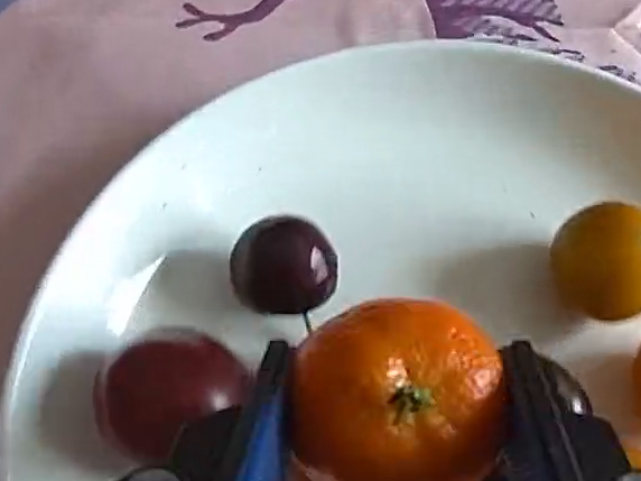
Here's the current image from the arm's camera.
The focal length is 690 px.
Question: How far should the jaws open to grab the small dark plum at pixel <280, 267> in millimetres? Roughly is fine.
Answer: 28 millimeters

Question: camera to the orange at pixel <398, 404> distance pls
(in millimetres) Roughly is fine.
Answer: 108 millimeters

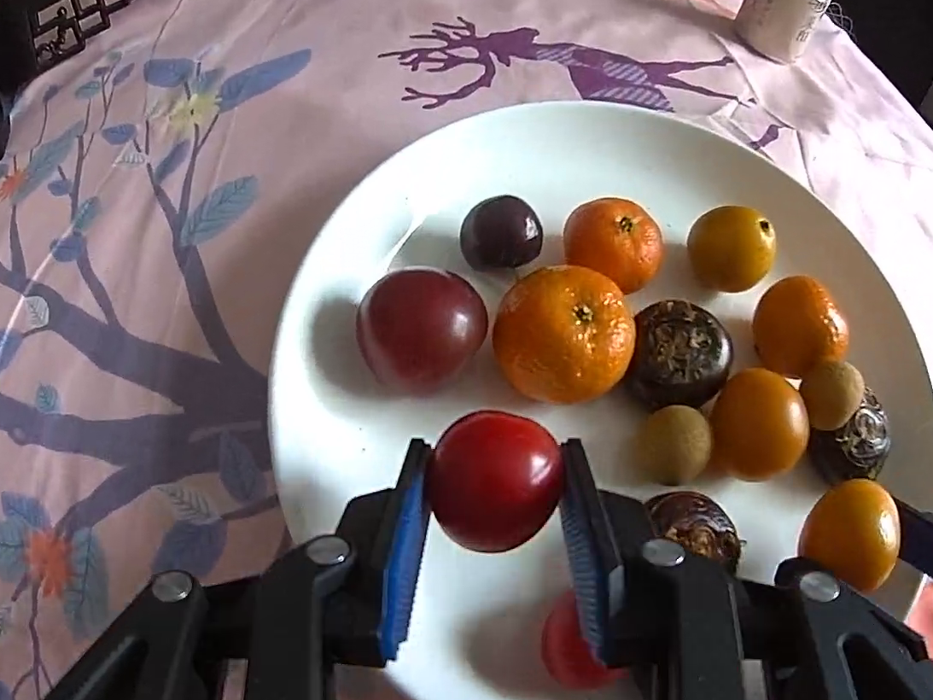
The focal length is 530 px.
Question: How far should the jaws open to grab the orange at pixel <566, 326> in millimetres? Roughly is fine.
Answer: 44 millimeters

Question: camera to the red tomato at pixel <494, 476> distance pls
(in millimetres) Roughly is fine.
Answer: 105 millimeters

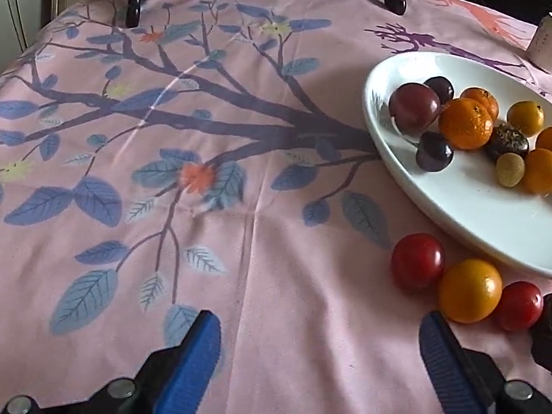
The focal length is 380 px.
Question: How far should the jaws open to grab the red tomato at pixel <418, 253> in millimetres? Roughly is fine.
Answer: 30 millimeters

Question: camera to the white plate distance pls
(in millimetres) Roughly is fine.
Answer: 246 millimeters

